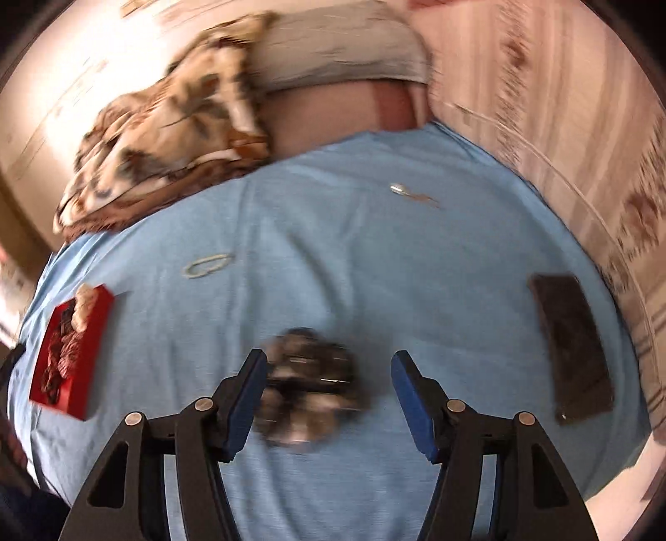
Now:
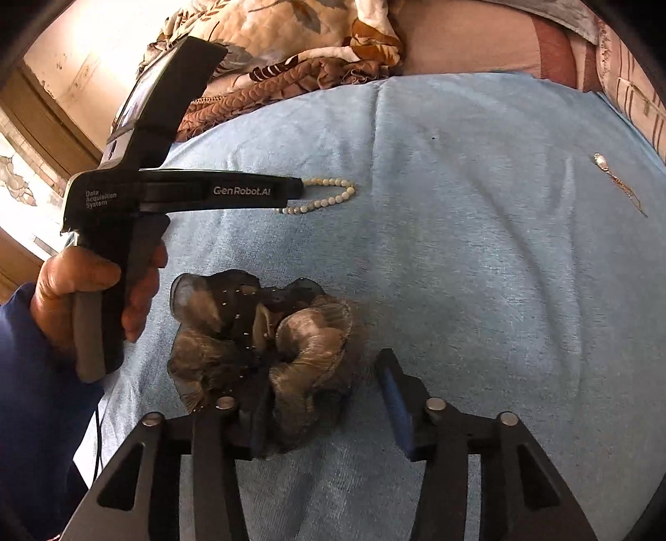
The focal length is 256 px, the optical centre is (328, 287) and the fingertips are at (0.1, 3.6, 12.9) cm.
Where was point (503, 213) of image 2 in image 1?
[308, 250]
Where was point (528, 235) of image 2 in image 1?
[322, 259]
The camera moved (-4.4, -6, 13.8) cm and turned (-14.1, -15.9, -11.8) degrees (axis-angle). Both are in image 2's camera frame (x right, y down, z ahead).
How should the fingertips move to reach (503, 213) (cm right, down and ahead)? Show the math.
Same point in image 1: (308, 250)
Lens distortion: too large to triangulate
Depth by eye ≈ 13.5 cm
Right of the camera ≈ 11.5 cm
Down from the camera ≈ -4.9 cm
From the fingertips = (right, down, depth) - fingertips = (11.5, -4.9, 13.5) - (0.1, 3.6, 12.9) = (11.4, -8.5, 0.6) cm
Between the fingers? no
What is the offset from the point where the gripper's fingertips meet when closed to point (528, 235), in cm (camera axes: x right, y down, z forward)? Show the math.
Same point in image 1: (322, 259)
Lens distortion: too large to triangulate
Depth by eye ≈ 12.3 cm
Right of the camera ≈ 12.6 cm
Down from the camera ≈ -3.3 cm
From the fingertips = (right, down, depth) - fingertips = (12.6, -3.3, 12.3) - (0.1, 3.6, 12.9) = (12.5, -6.9, -0.6) cm
Between the fingers? no
